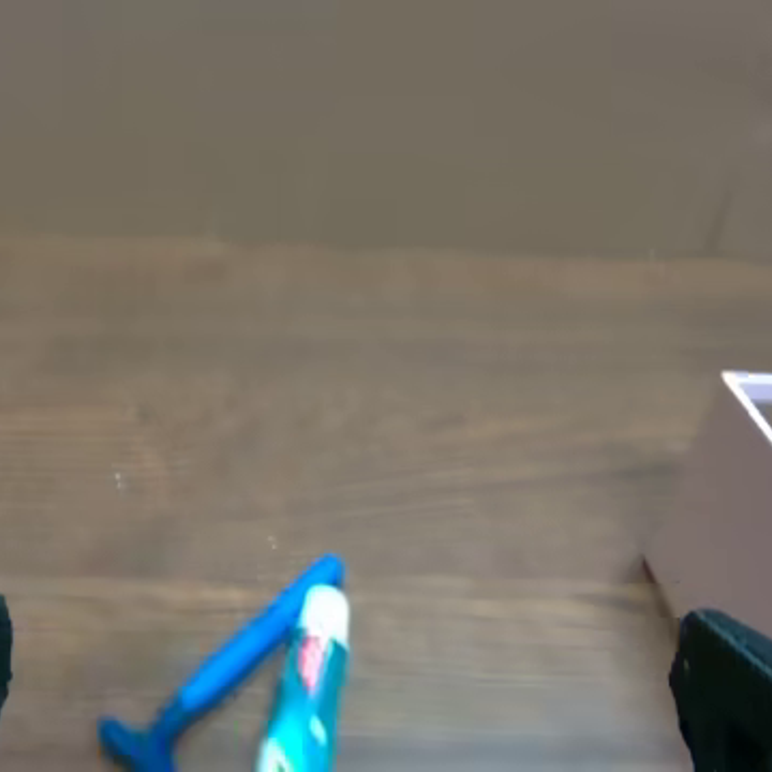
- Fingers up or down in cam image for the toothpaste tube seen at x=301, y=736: Down.
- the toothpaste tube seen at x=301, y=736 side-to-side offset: Left by 1.2 cm.
